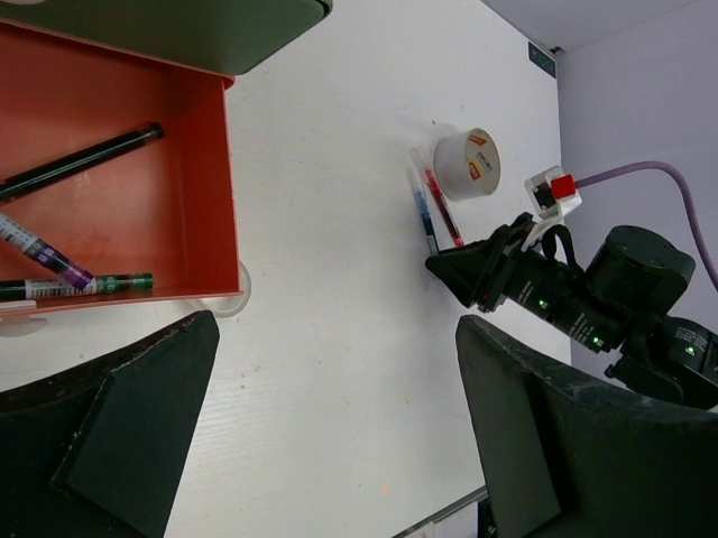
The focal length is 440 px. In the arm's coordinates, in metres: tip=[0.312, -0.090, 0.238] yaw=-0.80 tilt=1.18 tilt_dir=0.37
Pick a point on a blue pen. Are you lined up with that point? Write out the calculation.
Blue pen: pixel (417, 189)
Going straight down, the gripper lands at: (130, 326)
Error right in the picture ≈ 0.308 m
Error up in the picture ≈ 0.166 m
Picture right, in the arm's axes = (cos(yaw), sin(yaw)) = (cos(-0.80), sin(-0.80)) = (0.697, -0.717)
Picture up, in the arm's axes = (-sin(yaw), cos(yaw)) = (0.717, 0.697)
Move = error right × picture right + error up × picture up = 0.308 × (0.697, -0.717) + 0.166 × (0.717, 0.697) = (0.334, -0.105) m
Target = tip + move = (0.312, -0.090) + (0.334, -0.105) = (0.646, -0.195) m
Length of the move = √(0.334² + (-0.105)²) = 0.350 m
Lined up (within 0.02 m)? 0.350 ≥ 0.02, so no
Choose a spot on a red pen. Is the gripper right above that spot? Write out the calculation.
Red pen: pixel (420, 159)
Going straight down, the gripper lands at: (130, 326)
Error right in the picture ≈ 0.310 m
Error up in the picture ≈ 0.205 m
Picture right, in the arm's axes = (cos(yaw), sin(yaw)) = (cos(-0.80), sin(-0.80)) = (0.697, -0.717)
Picture up, in the arm's axes = (-sin(yaw), cos(yaw)) = (0.717, 0.697)
Move = error right × picture right + error up × picture up = 0.310 × (0.697, -0.717) + 0.205 × (0.717, 0.697) = (0.363, -0.079) m
Target = tip + move = (0.312, -0.090) + (0.363, -0.079) = (0.675, -0.169) m
Length of the move = √(0.363² + (-0.079)²) = 0.371 m
Lined up (within 0.02 m)? 0.371 ≥ 0.02, so no
